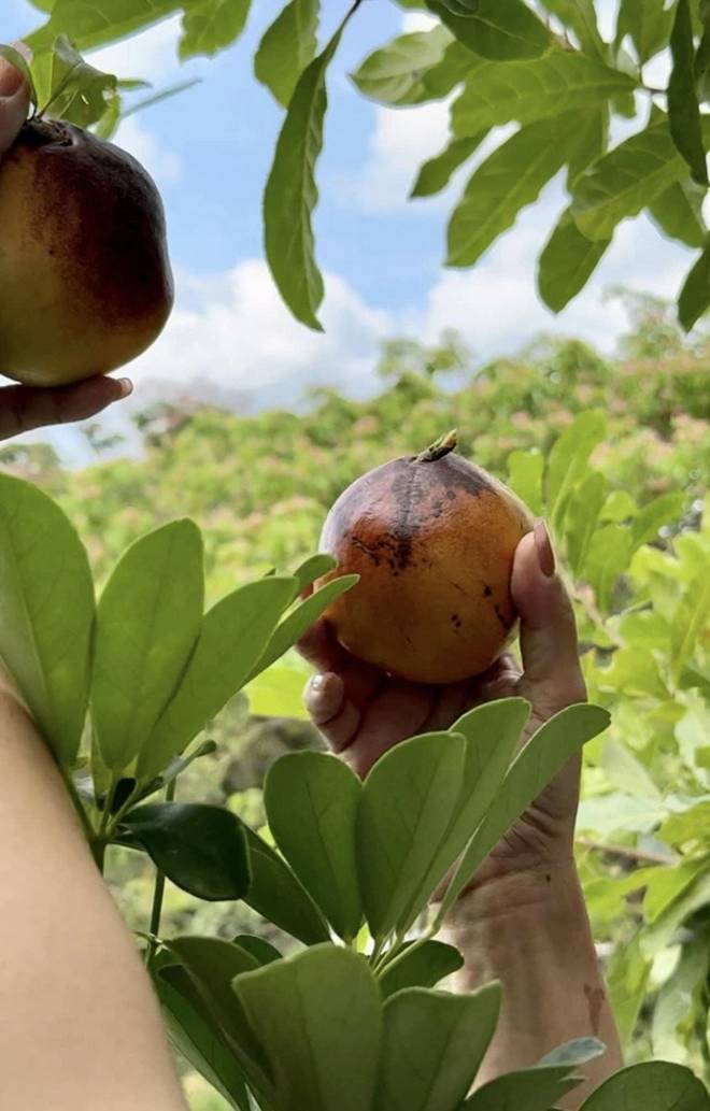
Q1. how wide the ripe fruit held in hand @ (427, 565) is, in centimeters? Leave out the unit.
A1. 7.5

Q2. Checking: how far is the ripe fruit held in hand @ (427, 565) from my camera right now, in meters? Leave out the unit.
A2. 0.742

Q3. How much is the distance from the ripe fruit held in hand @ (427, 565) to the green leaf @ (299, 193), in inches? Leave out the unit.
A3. 6.1

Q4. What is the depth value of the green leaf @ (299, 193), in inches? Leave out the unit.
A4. 30.0

